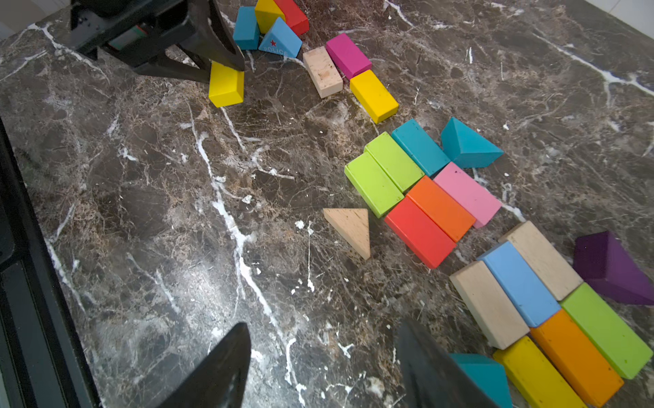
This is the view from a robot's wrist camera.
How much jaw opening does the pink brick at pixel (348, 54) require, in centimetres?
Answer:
around 3.3 centimetres
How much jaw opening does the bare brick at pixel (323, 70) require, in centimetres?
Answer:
around 3.3 centimetres
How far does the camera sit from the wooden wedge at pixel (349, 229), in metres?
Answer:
around 0.201 metres
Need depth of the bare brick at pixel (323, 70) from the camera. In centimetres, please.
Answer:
around 27.7 centimetres
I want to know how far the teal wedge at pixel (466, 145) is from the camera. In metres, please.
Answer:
around 0.221 metres
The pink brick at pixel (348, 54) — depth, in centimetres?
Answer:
around 28.3 centimetres
